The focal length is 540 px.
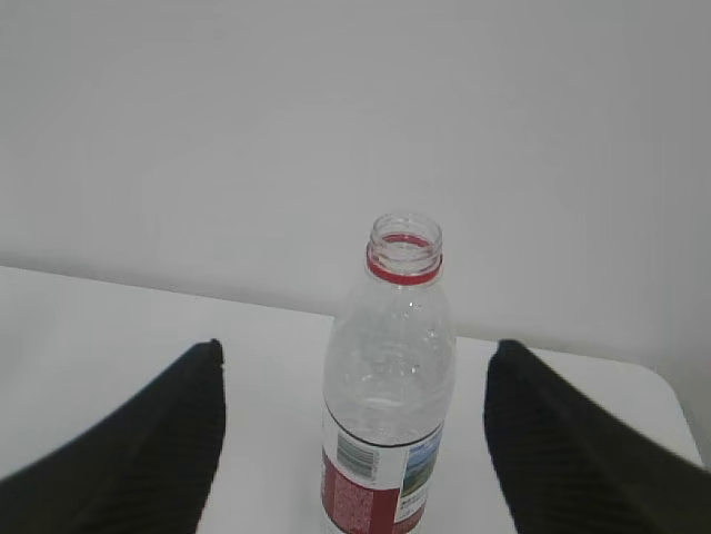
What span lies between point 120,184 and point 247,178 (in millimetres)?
115

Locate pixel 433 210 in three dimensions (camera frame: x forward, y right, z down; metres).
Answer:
(0.433, 0.060, -0.029)

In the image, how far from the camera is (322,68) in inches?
14.98

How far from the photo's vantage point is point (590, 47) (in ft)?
1.134

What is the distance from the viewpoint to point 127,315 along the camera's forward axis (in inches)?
18.90

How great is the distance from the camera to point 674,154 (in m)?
0.377

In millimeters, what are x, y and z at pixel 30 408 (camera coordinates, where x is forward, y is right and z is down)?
(396, -236, 116)

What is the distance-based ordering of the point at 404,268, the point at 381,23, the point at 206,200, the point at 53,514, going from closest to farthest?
the point at 53,514 → the point at 404,268 → the point at 381,23 → the point at 206,200

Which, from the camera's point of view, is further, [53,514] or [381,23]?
[381,23]

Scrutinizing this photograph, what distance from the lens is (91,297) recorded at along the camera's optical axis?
495 millimetres

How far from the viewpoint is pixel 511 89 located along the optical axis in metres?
0.369

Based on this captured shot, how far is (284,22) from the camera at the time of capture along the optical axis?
36.6cm

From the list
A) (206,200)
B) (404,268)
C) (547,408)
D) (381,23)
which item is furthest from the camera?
(206,200)

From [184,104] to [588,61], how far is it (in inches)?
11.20

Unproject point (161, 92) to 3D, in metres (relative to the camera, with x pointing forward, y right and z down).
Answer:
(0.411, -0.147, -0.115)

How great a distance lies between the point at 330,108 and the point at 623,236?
0.243 meters

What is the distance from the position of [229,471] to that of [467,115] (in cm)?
29.2

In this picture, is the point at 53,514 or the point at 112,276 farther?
the point at 112,276

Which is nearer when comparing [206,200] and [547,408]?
[547,408]

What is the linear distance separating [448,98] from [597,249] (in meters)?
0.171

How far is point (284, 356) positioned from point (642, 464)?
1.302 feet

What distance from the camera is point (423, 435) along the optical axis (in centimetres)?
25.3

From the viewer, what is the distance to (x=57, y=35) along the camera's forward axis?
397 mm
